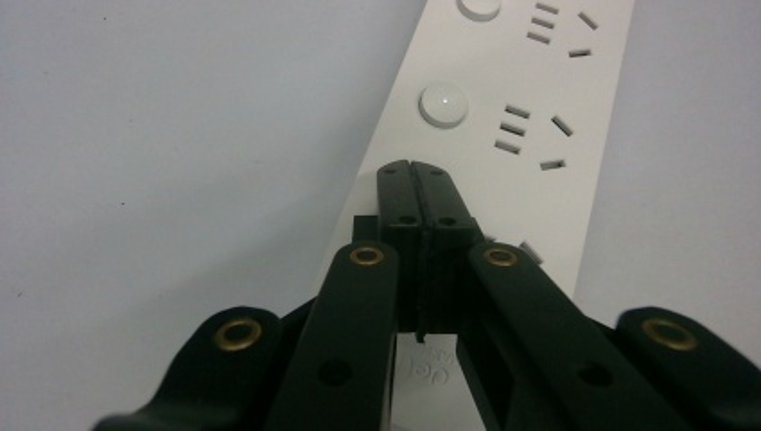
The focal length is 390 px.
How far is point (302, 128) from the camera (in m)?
0.150
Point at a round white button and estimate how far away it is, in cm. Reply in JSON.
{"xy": [442, 101], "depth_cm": 11.6}
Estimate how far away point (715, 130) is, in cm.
15.8
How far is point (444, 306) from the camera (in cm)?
8.2
